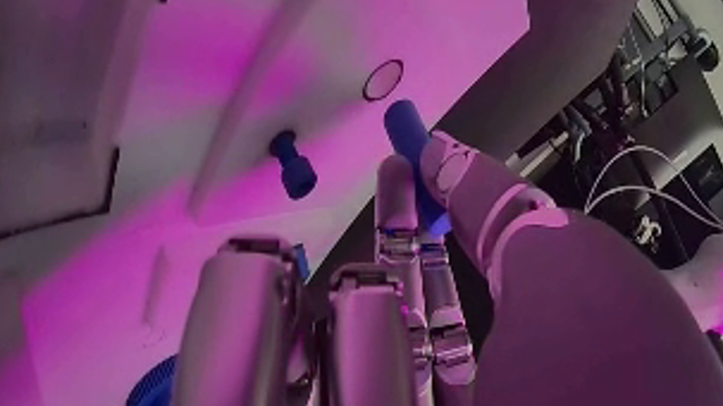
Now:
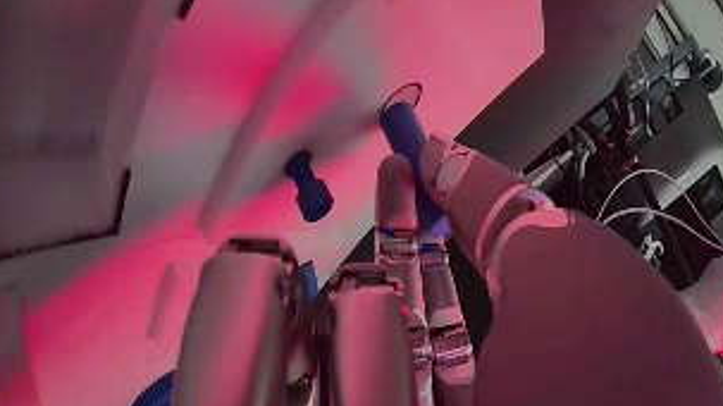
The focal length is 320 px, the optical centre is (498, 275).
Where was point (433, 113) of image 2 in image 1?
[416, 89]
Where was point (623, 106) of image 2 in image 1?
[617, 85]
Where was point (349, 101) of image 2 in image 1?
[331, 78]
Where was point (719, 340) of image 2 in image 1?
[714, 317]
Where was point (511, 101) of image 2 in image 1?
[499, 79]
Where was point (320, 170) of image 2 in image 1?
[304, 148]
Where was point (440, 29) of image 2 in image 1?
[419, 6]
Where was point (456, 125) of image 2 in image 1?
[443, 103]
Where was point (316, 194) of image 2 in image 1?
[299, 171]
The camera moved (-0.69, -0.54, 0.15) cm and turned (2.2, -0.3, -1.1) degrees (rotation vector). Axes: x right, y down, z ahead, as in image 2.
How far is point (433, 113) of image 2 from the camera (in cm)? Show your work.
In image 1: (416, 89)
Lens distortion: too large to triangulate
Depth ≈ 17.0 cm
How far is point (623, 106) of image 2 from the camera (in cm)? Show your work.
In image 1: (617, 85)
Lens distortion: too large to triangulate
Depth ≈ 65.6 cm
